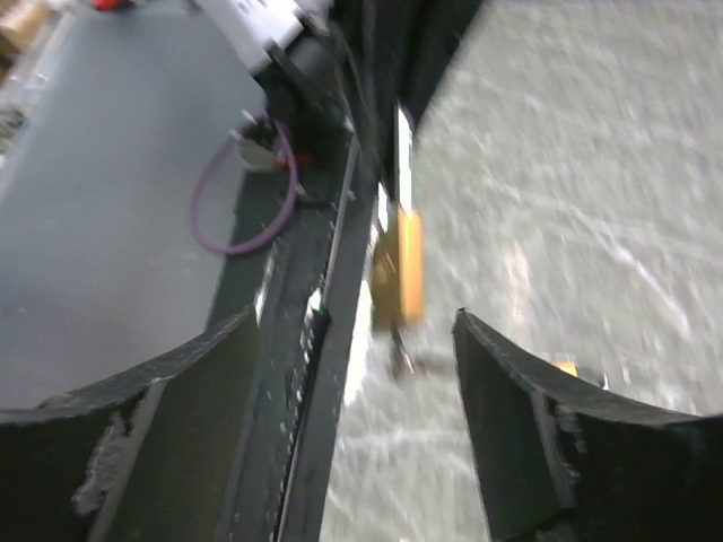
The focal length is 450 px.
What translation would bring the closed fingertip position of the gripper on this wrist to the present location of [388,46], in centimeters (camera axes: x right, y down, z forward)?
(1.3, -11.3, 4.0)

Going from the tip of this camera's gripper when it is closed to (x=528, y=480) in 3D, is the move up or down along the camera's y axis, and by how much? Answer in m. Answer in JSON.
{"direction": "down", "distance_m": 0.019}

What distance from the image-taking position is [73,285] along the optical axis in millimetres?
518

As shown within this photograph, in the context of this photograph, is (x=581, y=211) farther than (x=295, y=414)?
Yes

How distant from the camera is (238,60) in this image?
64.3 cm

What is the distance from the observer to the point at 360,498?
0.385 metres

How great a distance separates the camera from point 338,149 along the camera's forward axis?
1.788 feet

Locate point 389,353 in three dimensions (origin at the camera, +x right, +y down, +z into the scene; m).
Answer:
(0.019, 0.084, 0.435)

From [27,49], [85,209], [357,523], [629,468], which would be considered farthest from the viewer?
[27,49]

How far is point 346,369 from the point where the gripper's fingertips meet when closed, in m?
0.302

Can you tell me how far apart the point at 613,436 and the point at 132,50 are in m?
0.837

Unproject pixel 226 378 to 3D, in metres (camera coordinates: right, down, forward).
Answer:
(-0.037, 0.029, 0.116)

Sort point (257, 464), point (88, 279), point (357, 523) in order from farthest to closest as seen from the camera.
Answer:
point (88, 279) > point (257, 464) > point (357, 523)

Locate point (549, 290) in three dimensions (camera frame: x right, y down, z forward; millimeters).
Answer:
(178, 22, 439)

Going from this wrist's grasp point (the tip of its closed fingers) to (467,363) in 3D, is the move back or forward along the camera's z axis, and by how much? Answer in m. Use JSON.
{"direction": "back", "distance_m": 0.022}

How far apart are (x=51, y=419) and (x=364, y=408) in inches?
14.77

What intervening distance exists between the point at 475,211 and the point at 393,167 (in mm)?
292

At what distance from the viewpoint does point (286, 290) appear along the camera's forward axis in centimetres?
47.7

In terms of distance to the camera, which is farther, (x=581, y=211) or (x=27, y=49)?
(x=27, y=49)

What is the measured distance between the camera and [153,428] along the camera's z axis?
0.078 metres

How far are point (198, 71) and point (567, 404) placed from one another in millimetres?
711

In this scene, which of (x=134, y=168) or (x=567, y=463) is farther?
(x=134, y=168)

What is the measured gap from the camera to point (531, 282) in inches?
17.53

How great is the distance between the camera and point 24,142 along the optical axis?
63.8 cm

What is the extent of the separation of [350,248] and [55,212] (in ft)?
1.304

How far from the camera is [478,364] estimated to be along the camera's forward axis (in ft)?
0.369

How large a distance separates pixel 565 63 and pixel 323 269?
0.404 m
